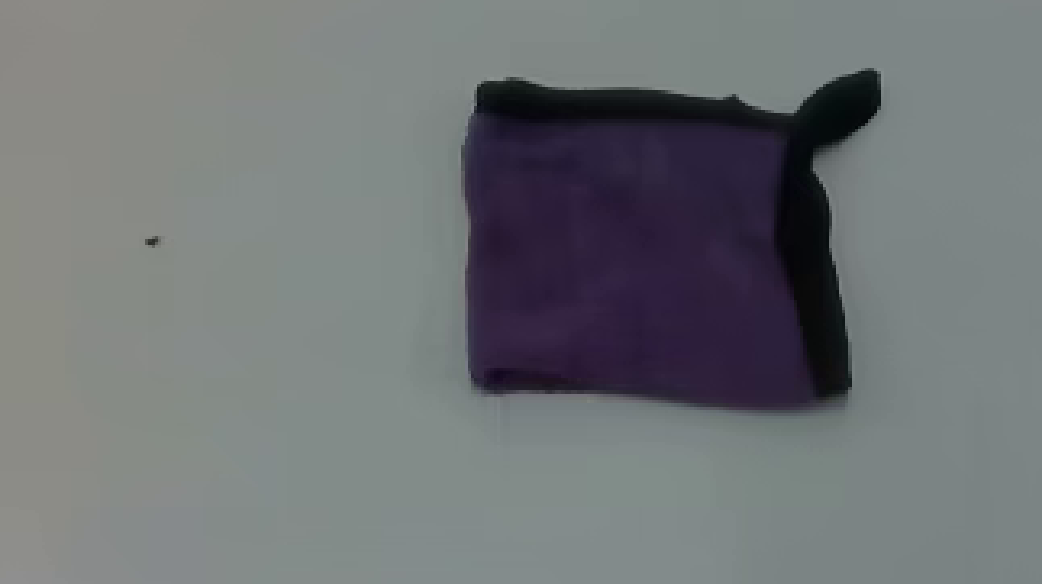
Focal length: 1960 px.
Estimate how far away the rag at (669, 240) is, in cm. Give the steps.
Actual size ≈ 10.9 cm
Edge pixels: (469, 240), (830, 240)
Size in pixels = 830 − 469 = 361 px
Depth = focal length × actual size ÷ size in pixels = 1960 × 10.9 ÷ 361 = 59.2 cm
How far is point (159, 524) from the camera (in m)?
0.540
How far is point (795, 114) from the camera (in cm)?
62.6
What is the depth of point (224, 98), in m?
0.623
